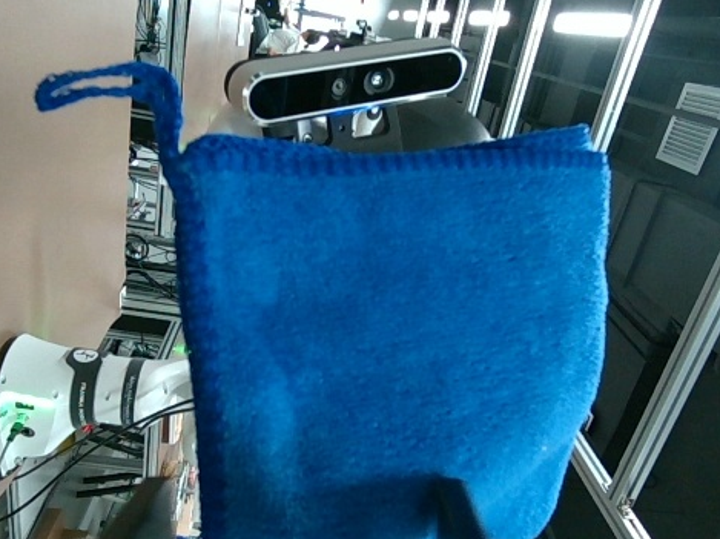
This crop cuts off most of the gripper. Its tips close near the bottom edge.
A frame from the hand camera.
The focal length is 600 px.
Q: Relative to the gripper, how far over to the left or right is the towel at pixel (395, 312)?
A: Right: 2.3 centimetres
